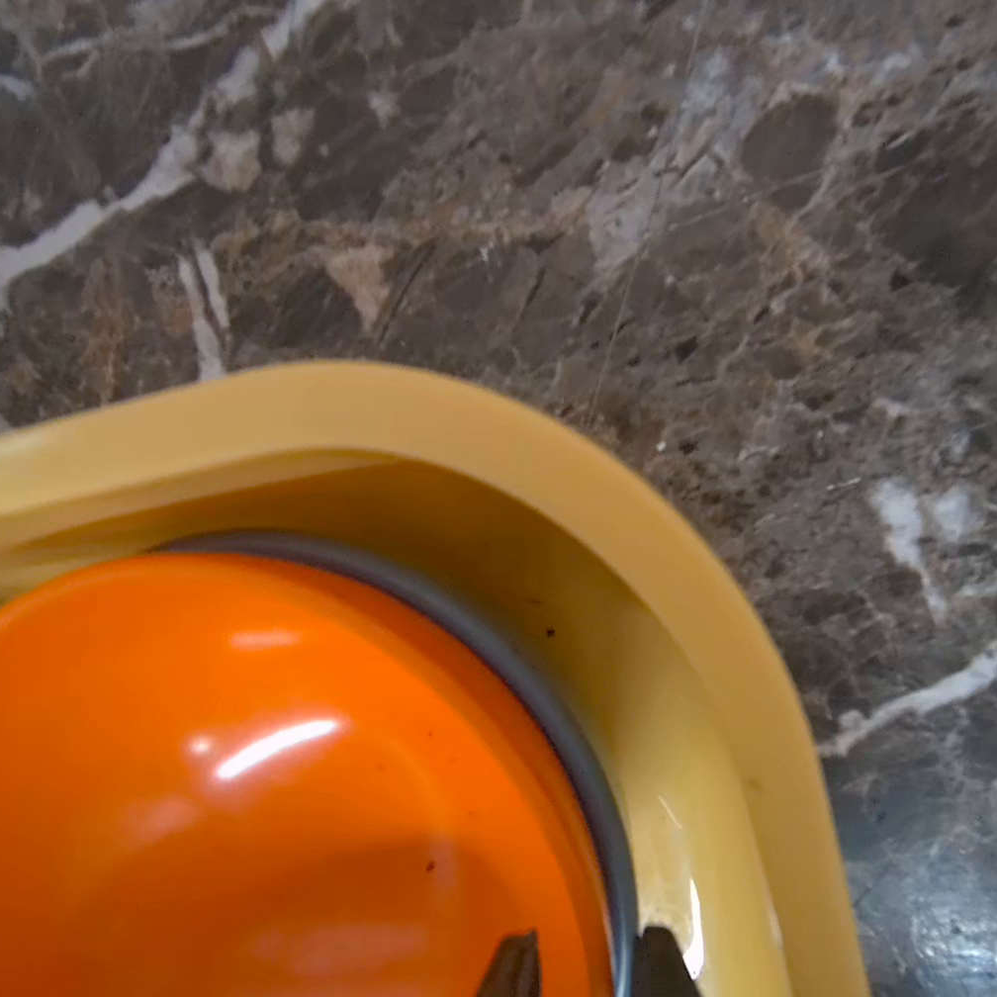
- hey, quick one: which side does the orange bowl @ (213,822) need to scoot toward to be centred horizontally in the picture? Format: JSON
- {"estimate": "right"}
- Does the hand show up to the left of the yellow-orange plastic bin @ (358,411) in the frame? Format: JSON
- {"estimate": false}
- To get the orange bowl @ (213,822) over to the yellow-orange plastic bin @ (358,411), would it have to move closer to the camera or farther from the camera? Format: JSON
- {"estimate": "closer"}
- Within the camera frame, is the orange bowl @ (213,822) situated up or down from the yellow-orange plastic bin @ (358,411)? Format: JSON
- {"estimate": "down"}
